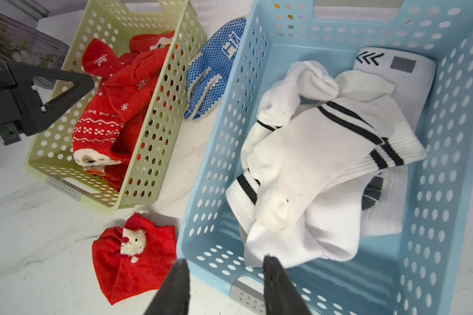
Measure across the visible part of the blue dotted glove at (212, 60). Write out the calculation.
Physical size ~ 15.0 cm
Edge pixels: (193, 121), (224, 24)
Size in the image = sqrt((224 - 193)**2 + (121 - 24)**2) = 102 px
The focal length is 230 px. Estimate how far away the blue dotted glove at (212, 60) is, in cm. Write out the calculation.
Distance from the camera = focal length * physical size / size in the image = 230 * 15.0 / 102 = 33.8 cm
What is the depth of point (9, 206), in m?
0.480
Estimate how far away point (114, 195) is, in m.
0.330
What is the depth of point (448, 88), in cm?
21.8
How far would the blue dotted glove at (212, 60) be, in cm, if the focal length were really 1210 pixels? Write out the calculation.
Distance from the camera = focal length * physical size / size in the image = 1210 * 15.0 / 102 = 177.9 cm
